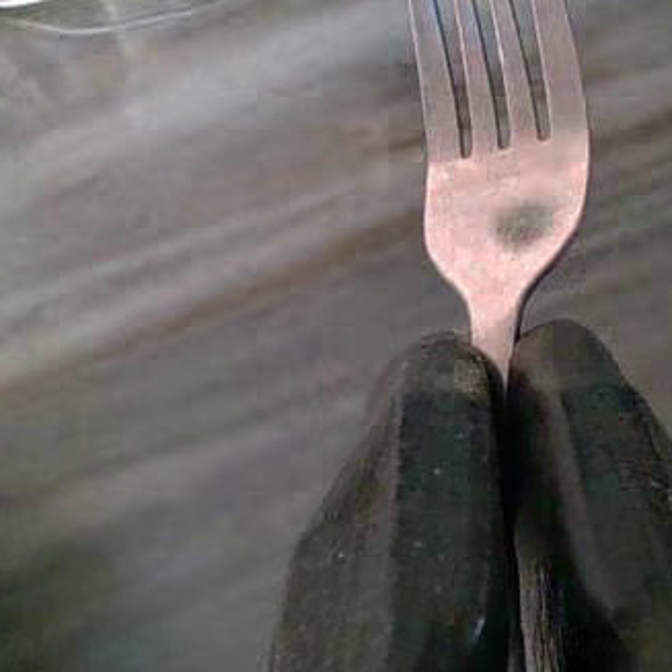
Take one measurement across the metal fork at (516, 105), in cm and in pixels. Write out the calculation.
True size ≈ 2.4 cm
Opposite edges: (423, 114), (585, 100)
Size in pixels = √((585 − 423)² + (114 − 100)²) = 163 px
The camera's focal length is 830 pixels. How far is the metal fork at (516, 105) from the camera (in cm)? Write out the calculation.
Depth = focal length × true size / size in pixels = 830 × 2.4 / 163 = 12.2 cm
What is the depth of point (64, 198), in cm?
26.0
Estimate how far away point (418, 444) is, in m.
0.071
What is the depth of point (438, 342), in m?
0.092
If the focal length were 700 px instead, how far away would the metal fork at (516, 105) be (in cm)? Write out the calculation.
Depth = focal length × true size / size in pixels = 700 × 2.4 / 163 = 10.3 cm
